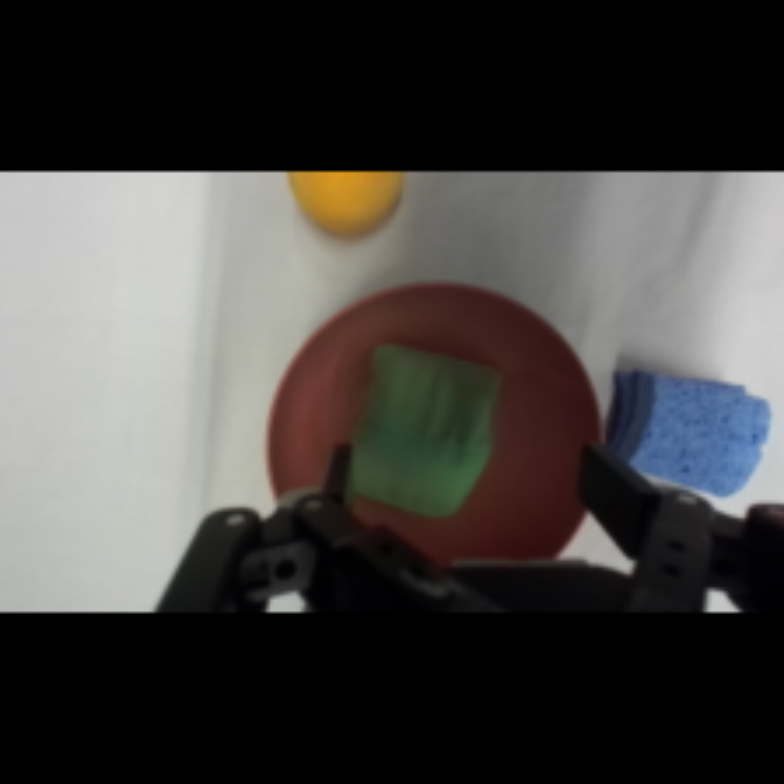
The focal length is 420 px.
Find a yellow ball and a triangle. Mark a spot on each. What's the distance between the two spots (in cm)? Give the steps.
Yellow ball: pixel (344, 194), depth: about 21.3 cm
Triangle: pixel (425, 428), depth: about 24.8 cm
Difference across the image: about 12.9 cm
Depth difference = 24.8 - 21.3 = 3.5 cm
Distance = sqrt(difference across the image^2 + depth difference^2) = sqrt(12.9^2 + 3.5^2) = 13.4 cm
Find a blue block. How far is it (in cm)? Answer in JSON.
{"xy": [687, 425], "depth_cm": 23.7}
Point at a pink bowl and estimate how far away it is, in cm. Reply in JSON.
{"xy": [533, 358], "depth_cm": 23.5}
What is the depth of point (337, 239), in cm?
26.9
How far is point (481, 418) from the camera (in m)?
0.249
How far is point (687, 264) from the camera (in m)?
0.270
